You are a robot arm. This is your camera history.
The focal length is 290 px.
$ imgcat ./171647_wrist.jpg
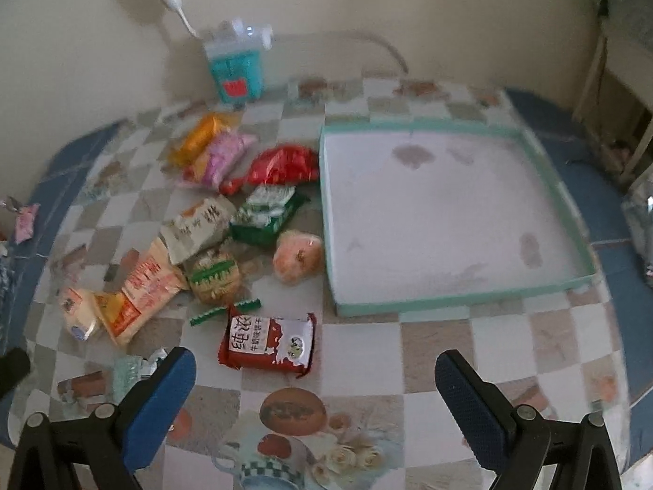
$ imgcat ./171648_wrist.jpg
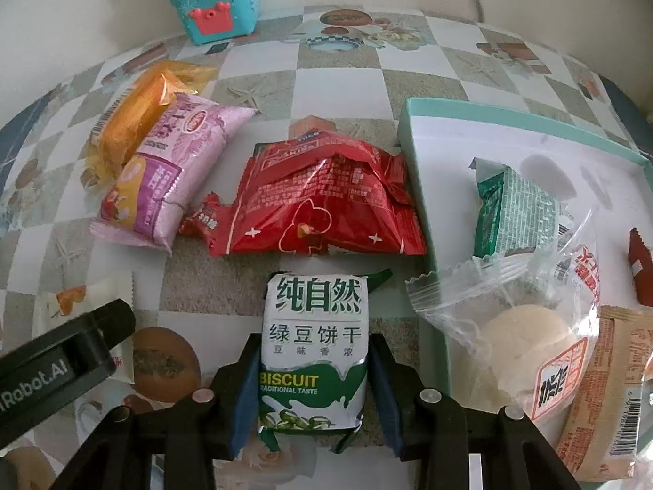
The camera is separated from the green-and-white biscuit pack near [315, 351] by 10.3cm.
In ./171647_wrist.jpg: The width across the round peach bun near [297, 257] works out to 4.5cm.
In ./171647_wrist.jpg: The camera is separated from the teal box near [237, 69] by 38.3cm.
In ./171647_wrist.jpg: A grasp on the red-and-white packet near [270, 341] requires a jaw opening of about 4.0cm.
